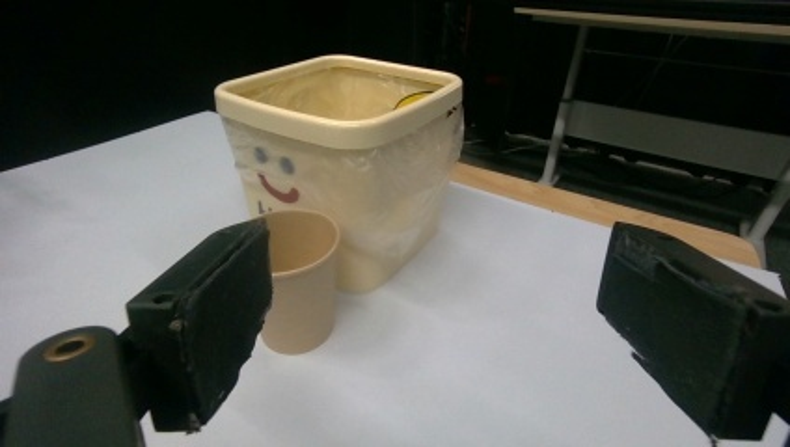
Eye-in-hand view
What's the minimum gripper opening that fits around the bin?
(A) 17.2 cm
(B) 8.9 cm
A
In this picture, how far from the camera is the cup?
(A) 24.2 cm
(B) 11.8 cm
A
